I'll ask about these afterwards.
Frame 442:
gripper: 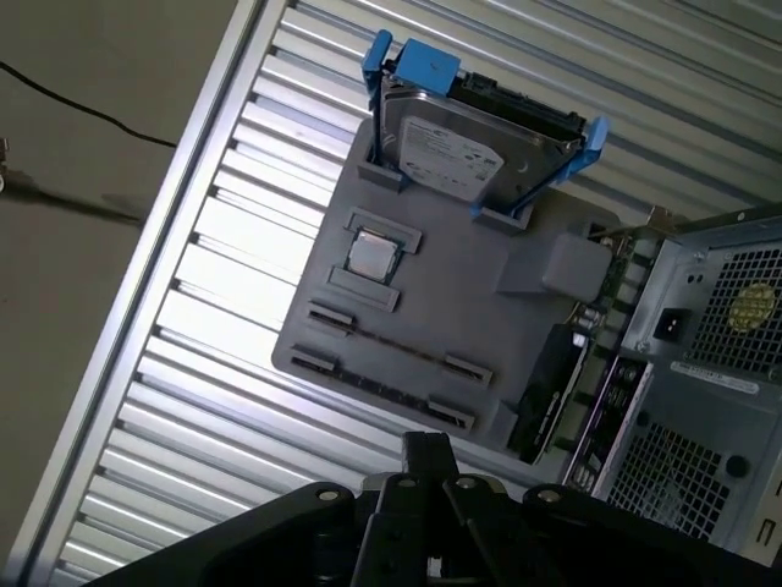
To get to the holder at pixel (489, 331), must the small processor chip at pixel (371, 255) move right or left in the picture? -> Right.
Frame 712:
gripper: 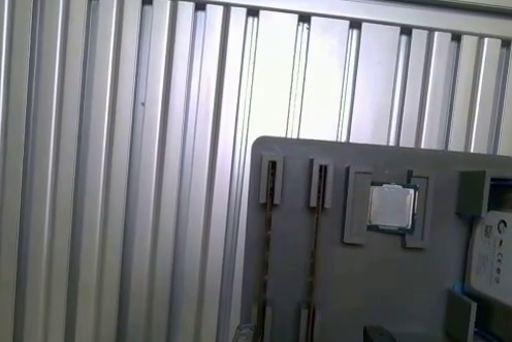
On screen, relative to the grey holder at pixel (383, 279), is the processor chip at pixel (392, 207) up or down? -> Up.
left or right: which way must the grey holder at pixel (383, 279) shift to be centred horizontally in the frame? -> Left.
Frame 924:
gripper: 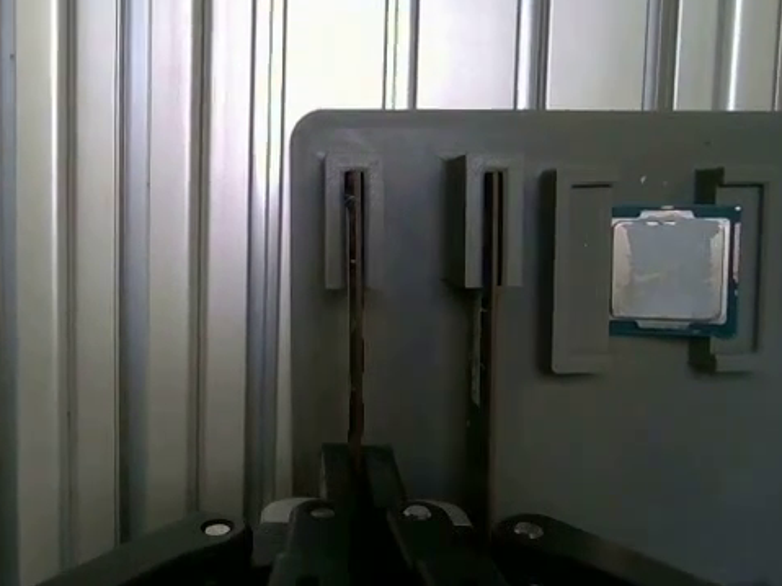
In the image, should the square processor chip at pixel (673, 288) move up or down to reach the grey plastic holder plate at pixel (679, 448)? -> Down.
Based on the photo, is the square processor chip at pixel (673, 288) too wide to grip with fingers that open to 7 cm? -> No.
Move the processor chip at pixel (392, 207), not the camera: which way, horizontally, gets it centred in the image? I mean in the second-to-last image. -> Left.
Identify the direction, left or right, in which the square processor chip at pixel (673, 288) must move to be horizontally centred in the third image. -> Left.
